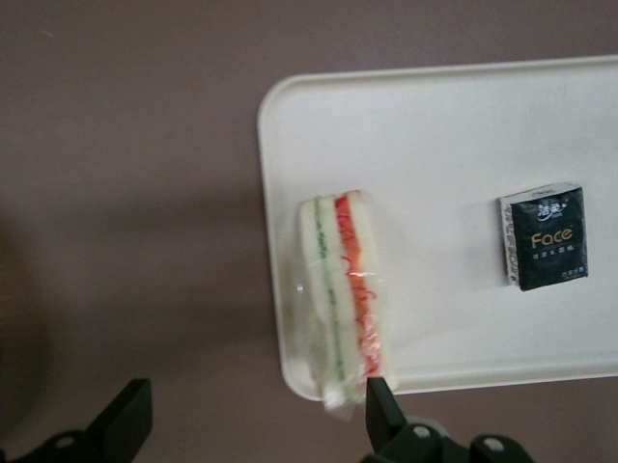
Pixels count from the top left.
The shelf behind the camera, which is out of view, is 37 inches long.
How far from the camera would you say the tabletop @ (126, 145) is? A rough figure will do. roughly 28 centimeters
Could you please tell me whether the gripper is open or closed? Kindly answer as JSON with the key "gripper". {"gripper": "open"}
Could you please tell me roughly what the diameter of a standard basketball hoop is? About 18 inches (46 cm).
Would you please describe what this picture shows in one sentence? A white tray on a brown surface holds a small dark package labelled "Face" and a wrapped sandwich-like item with red and green filling, with black gripper fingers at the bottom edge.
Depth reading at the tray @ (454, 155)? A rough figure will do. roughly 29 centimeters
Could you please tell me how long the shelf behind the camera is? 37 inches.
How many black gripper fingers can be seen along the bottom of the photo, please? Two gripper fingers.
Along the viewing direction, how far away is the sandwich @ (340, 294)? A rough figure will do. roughly 25 centimeters
